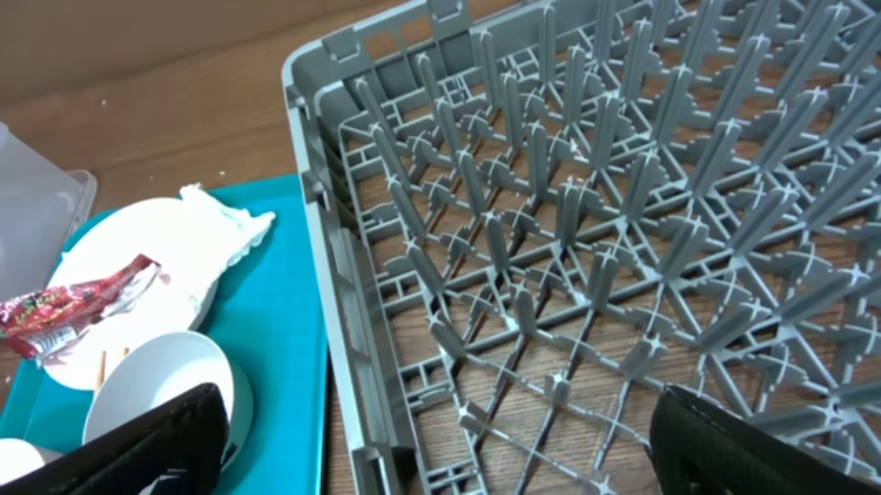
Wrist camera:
find the forward offset of the teal tray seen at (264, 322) from the fingertips along the tool axis
(in cm)

~24.9 centimeters

What distance is the grey dish rack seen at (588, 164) from the robot's fingertips? (in cm)

~31.6 centimeters

What direction, left or right, puts the gripper in line with the teal tray?

Left

